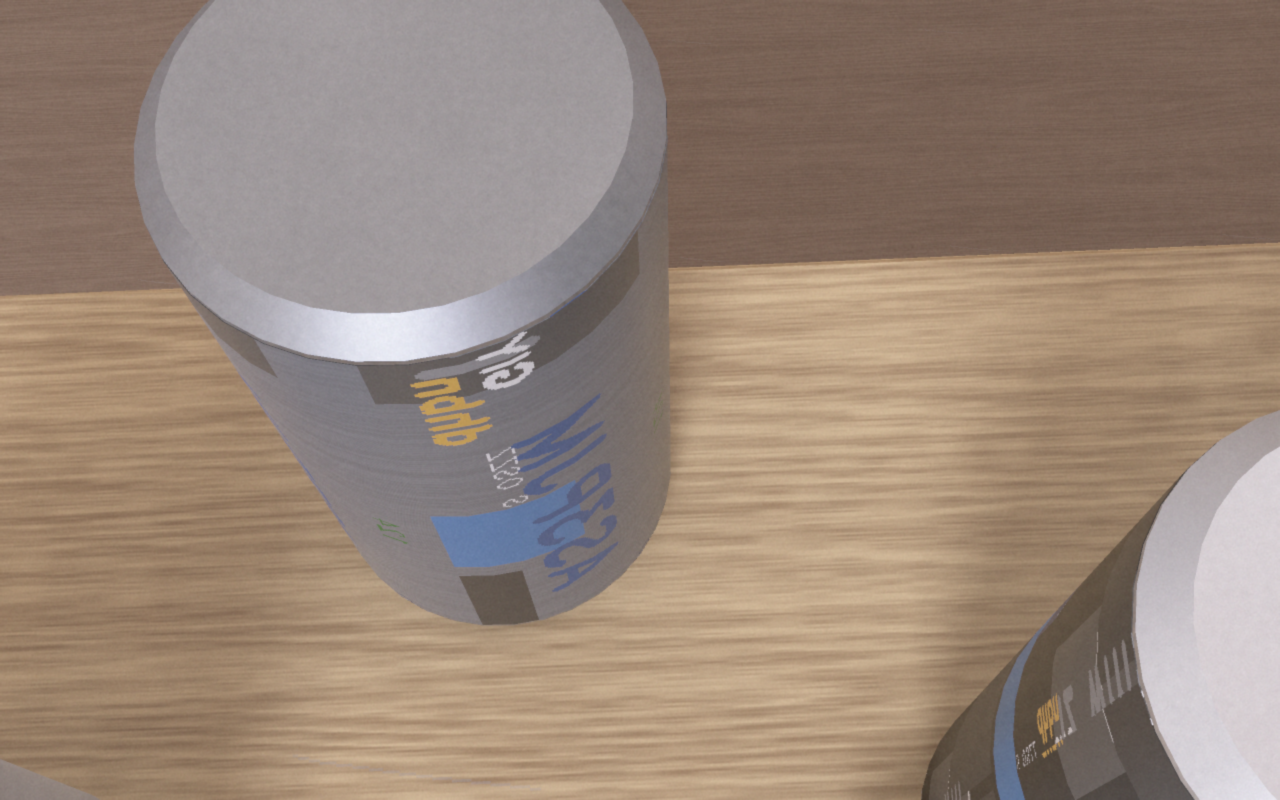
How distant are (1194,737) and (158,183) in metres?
0.127

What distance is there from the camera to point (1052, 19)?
112.4 centimetres

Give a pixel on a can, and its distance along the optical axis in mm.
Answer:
(435, 274), 156 mm

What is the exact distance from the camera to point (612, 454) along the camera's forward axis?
20.9cm

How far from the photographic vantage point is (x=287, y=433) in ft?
0.642

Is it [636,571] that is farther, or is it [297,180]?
[636,571]

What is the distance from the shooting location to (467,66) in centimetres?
16.8

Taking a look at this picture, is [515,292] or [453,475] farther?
[453,475]

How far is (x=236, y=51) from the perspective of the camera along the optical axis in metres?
0.170

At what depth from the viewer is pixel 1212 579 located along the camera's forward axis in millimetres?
127

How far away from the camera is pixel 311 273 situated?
6.16 inches

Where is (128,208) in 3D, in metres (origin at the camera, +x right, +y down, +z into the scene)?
(-0.399, -0.149, 1.070)

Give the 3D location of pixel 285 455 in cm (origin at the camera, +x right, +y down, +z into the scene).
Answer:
(-7.2, 1.1, 28.0)

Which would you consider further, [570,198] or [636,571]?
[636,571]

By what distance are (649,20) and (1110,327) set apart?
90.2 cm

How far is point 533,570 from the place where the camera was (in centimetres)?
23.2

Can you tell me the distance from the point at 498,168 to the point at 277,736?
0.140m

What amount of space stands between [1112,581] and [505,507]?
92 millimetres
